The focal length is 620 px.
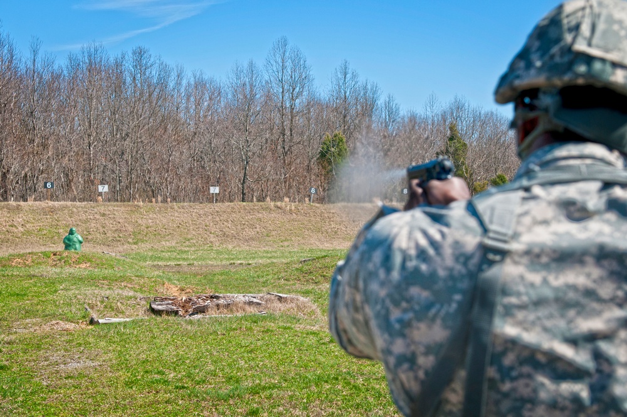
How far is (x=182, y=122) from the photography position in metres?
63.1

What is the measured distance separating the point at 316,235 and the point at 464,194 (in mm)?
38700

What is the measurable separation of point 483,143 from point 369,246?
223 feet

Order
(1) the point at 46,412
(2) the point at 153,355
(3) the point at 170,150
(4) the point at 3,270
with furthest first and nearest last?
(3) the point at 170,150 > (4) the point at 3,270 > (2) the point at 153,355 > (1) the point at 46,412

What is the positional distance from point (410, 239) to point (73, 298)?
12367mm

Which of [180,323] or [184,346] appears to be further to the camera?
[180,323]

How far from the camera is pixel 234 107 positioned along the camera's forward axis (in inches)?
2426

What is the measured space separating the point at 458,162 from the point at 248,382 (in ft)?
137

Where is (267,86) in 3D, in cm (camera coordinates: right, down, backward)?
(-453, -1192, -6100)

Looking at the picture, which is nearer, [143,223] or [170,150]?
[143,223]

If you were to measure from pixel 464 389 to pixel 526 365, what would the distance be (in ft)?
0.49

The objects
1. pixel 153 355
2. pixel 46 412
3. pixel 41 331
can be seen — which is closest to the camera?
pixel 46 412

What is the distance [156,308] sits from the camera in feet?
38.8

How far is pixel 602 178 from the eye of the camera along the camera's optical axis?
1.41 metres

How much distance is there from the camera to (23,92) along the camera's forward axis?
2069 inches

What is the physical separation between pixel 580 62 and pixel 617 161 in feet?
0.85

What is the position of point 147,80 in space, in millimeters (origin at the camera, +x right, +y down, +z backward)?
(-16085, -12329, -60000)

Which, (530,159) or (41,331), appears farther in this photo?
(41,331)

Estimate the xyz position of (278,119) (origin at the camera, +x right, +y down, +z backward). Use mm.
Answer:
(-3585, -8979, -62844)

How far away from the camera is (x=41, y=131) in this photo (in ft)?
169

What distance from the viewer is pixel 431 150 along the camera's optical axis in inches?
2101

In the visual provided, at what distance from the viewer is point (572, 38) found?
1.51 meters

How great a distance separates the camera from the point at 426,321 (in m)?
1.45
